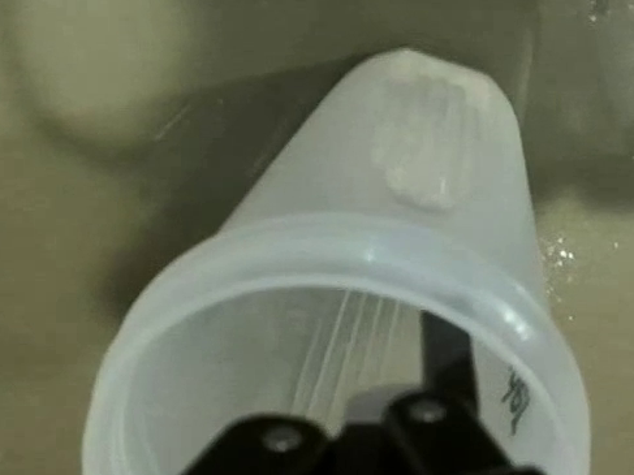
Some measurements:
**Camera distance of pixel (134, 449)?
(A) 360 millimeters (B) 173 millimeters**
B

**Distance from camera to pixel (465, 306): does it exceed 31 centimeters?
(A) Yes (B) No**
B

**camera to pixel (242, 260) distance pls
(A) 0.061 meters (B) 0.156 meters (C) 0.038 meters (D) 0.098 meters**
B

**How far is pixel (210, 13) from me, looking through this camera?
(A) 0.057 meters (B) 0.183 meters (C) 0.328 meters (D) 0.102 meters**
C

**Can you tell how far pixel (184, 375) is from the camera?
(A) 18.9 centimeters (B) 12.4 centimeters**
A

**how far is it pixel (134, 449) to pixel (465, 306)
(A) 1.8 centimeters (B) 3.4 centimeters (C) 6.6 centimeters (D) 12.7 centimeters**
C

